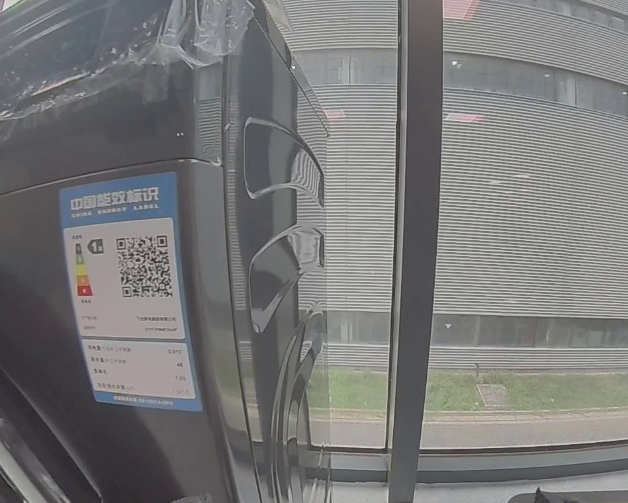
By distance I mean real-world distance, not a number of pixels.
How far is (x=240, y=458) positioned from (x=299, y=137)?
0.895 feet

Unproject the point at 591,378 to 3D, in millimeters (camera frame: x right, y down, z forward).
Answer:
(754, 317, 708)

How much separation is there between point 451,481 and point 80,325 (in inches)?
36.77

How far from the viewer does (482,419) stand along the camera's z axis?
30.48 inches

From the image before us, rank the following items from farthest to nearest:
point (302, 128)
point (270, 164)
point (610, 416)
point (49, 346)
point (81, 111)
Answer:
1. point (610, 416)
2. point (302, 128)
3. point (270, 164)
4. point (49, 346)
5. point (81, 111)

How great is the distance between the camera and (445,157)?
0.74m

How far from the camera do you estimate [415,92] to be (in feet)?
1.98

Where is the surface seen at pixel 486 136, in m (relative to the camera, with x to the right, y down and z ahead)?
(0.375, -0.273, 0.714)

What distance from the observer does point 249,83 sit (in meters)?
0.19

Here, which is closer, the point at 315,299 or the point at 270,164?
the point at 270,164

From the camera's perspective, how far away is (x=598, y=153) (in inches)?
26.07

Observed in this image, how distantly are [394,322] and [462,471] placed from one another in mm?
479

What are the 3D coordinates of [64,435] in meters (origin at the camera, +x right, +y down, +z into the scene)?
(-0.154, 0.100, 0.165)

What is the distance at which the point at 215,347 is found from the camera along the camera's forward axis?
0.15 meters

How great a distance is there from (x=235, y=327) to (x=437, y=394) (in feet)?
2.57

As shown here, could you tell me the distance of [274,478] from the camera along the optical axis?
0.710ft

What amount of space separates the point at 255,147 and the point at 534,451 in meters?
1.05

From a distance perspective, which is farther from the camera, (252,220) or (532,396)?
(532,396)

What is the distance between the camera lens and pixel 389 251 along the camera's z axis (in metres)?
0.76

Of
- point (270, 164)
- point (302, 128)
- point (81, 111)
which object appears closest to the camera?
point (81, 111)

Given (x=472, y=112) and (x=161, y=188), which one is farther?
(x=472, y=112)

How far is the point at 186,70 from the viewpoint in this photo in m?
0.13

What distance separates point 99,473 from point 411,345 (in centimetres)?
57.3
